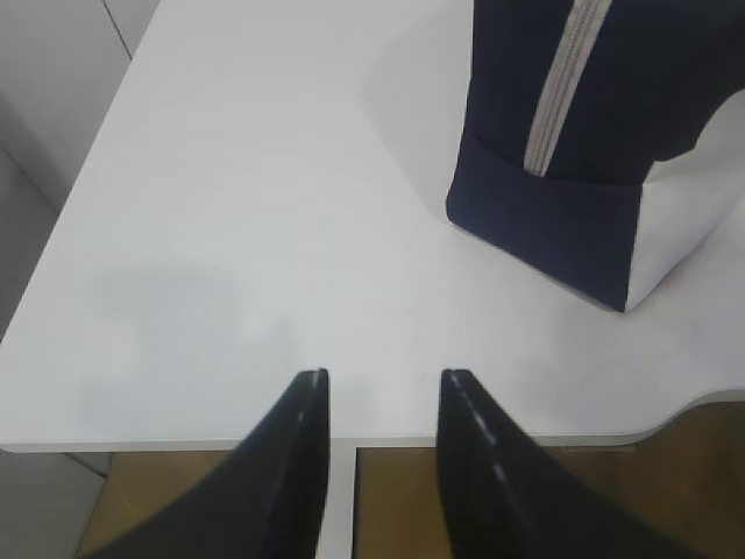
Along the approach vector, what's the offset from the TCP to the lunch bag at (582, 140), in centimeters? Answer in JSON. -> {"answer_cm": 15.5}
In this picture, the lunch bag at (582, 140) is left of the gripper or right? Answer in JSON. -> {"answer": "right"}
